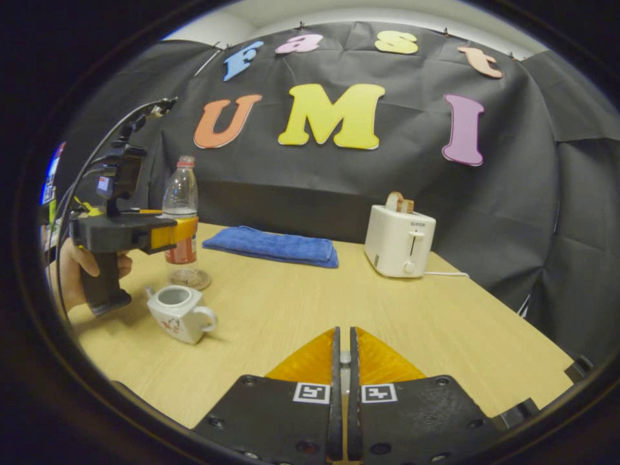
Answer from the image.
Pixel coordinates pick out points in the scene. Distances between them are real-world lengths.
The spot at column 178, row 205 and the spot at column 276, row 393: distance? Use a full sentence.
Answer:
The actual distance between the spot at column 178, row 205 and the spot at column 276, row 393 is close to 29.4 centimeters.
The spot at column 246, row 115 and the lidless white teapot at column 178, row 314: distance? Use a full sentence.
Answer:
The actual distance between the spot at column 246, row 115 and the lidless white teapot at column 178, row 314 is close to 81.8 centimeters.
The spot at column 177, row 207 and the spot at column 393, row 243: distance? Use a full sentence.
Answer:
The actual distance between the spot at column 177, row 207 and the spot at column 393, row 243 is close to 40.3 centimeters.
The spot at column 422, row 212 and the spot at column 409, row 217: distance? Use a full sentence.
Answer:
The actual distance between the spot at column 422, row 212 and the spot at column 409, row 217 is close to 24.5 centimeters.
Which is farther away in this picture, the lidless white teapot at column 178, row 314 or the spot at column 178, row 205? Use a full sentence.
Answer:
Of the pair the lidless white teapot at column 178, row 314 and the spot at column 178, row 205, the one farther out is the spot at column 178, row 205.
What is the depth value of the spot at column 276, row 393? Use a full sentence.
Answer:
The spot at column 276, row 393 lies at roughly 6.0 centimeters from the camera.
